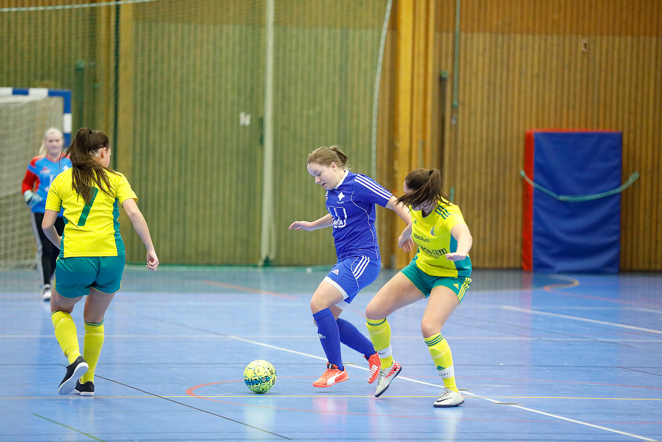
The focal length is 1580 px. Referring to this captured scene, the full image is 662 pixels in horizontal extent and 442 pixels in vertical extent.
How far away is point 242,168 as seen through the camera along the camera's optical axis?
2942 centimetres

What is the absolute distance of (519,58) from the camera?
3137 cm

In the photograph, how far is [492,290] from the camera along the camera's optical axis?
23625 mm

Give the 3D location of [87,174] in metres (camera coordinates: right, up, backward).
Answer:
(-1.41, 0.27, -9.14)

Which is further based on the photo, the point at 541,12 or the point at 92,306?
the point at 541,12

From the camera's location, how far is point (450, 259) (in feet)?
28.2

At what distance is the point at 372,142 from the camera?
2962 cm

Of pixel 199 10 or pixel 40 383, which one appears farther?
pixel 199 10

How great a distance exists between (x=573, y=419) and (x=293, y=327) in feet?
23.8

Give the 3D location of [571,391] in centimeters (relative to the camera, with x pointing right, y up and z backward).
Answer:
(156, -110, -1020)

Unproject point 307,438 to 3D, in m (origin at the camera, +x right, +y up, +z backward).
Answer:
(-0.11, -1.04, -7.56)

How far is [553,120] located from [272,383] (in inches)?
886

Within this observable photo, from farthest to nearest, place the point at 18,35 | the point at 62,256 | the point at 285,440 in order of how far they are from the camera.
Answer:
the point at 18,35 > the point at 62,256 > the point at 285,440

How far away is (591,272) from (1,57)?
12.1 m

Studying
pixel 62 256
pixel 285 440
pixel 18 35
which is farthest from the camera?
pixel 18 35

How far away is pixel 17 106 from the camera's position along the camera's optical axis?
2684 centimetres

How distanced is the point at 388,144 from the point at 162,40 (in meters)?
5.07

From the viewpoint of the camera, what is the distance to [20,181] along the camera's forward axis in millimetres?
26734

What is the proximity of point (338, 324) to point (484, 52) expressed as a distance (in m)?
21.3

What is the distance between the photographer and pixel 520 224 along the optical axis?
31.7 metres

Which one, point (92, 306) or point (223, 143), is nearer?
point (92, 306)

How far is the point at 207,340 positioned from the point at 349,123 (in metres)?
16.1

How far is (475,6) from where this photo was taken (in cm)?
3111
